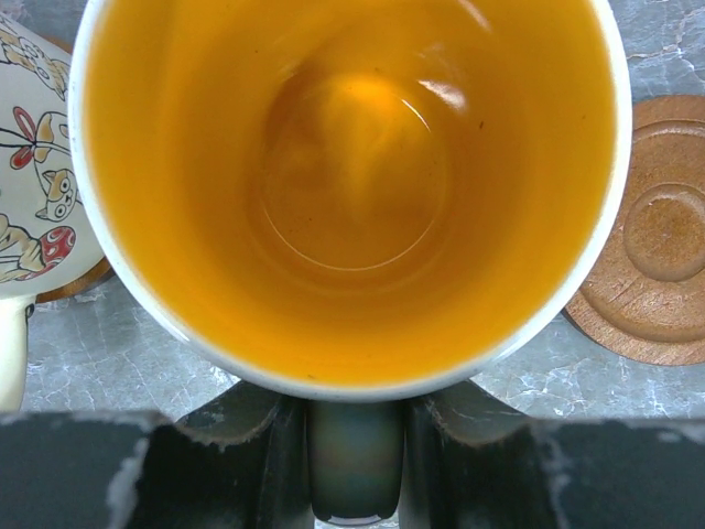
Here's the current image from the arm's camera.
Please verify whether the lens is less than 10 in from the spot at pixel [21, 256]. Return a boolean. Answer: True
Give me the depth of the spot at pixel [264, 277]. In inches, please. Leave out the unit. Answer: 5.0
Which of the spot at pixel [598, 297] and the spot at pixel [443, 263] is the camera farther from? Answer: spot at pixel [598, 297]
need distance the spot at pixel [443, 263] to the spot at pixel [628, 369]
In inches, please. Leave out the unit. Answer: 5.1
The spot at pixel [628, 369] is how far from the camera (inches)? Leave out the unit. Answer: 8.0
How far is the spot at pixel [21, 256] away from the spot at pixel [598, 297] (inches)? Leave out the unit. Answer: 8.1
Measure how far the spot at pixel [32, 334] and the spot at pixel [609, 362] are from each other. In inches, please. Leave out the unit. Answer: 10.0
